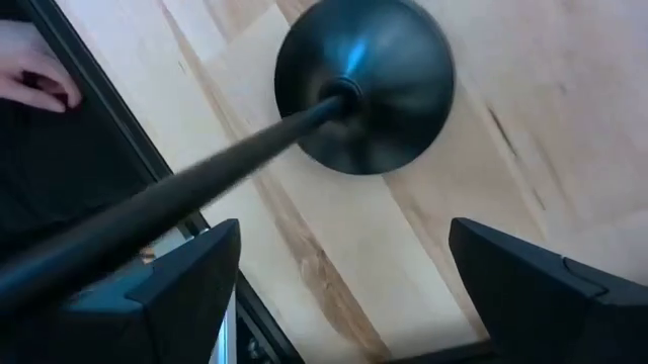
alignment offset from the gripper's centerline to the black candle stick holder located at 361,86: 0.4 cm to the right; 4.6 cm up
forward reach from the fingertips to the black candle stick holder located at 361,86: 2.7 cm
